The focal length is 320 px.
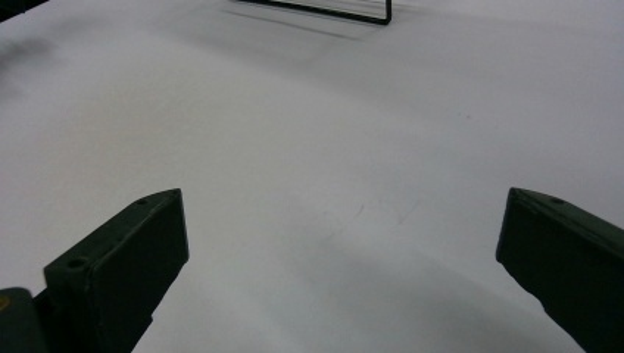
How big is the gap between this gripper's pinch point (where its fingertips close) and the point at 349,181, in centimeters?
5.1

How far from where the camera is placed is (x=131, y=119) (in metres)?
0.237

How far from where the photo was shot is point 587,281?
6.4 centimetres

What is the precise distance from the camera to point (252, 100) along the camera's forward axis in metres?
0.222

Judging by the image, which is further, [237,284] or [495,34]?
[495,34]

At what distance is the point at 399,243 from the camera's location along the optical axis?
136 mm

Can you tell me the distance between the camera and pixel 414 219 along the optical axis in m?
0.141

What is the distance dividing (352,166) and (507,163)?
0.073 m

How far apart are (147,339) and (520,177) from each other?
0.176m

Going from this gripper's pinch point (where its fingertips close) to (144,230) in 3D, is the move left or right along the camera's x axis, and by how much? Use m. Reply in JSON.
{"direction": "left", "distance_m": 0.046}

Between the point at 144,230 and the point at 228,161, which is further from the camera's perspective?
the point at 228,161

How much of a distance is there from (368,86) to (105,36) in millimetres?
322

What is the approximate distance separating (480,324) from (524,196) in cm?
5.6

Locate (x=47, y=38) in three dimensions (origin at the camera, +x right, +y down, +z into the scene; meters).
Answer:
(-0.319, -0.167, 0.385)

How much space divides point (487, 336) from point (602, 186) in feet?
0.276

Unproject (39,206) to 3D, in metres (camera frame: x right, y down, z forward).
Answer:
(-0.169, 0.019, 0.197)

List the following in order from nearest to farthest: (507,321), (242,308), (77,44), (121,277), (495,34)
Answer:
1. (121,277)
2. (507,321)
3. (242,308)
4. (495,34)
5. (77,44)

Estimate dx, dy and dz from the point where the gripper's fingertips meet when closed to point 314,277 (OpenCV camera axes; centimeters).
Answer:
(-0.8, 3.6, 2.2)

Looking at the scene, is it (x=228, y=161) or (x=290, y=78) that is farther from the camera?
(x=290, y=78)

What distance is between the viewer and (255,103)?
21.9 centimetres

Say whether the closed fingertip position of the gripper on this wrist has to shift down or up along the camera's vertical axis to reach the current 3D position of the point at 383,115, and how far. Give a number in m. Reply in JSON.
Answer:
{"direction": "up", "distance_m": 0.042}

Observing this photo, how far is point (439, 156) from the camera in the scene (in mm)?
160

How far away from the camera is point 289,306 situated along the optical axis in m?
0.129

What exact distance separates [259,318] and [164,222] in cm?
6.8

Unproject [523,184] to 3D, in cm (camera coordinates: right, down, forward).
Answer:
(9.4, 0.4, 14.2)

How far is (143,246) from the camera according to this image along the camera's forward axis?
0.233ft

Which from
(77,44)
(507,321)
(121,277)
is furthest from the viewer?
(77,44)
